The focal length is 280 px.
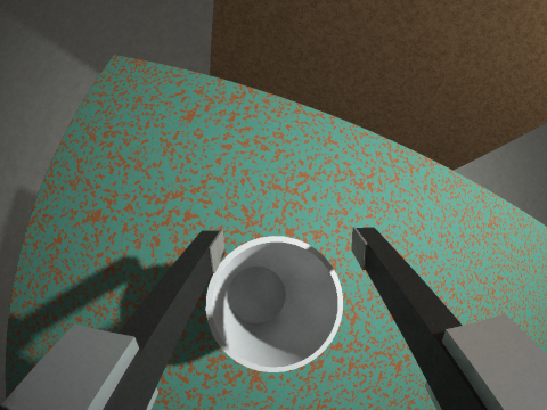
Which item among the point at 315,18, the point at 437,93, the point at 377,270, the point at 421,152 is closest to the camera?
the point at 377,270

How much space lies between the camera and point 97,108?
0.212m

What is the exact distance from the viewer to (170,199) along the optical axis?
0.208m

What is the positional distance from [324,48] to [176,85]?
0.433m

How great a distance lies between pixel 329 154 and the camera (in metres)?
0.247

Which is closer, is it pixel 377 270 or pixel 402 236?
pixel 377 270

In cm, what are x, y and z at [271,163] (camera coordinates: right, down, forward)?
(-0.2, -3.5, 23.3)

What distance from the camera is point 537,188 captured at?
1.717 m

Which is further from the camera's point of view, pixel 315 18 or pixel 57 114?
pixel 57 114

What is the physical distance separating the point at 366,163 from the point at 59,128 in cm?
142.8

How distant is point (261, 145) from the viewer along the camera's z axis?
235 millimetres

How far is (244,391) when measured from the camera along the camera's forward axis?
0.182 meters

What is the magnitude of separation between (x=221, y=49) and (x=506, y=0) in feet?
2.089

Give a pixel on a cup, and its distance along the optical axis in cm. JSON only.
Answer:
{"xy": [274, 304], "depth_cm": 20.1}

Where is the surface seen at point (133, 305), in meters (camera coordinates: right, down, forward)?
(-0.107, 0.076, 0.183)

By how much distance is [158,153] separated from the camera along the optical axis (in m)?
0.215

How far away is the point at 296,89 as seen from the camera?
695 mm

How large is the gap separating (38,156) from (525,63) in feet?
5.856
